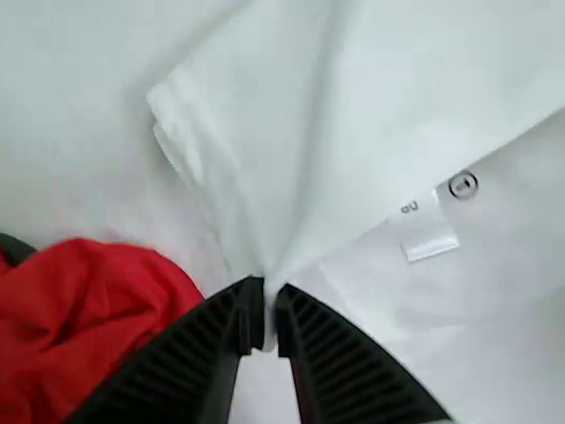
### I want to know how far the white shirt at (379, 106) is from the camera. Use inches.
7.6

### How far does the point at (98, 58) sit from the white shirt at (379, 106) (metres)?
0.121

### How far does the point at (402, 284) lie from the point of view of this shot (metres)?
0.230

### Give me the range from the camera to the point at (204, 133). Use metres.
0.203

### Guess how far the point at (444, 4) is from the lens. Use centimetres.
19.4

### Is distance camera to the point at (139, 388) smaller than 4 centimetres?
No.

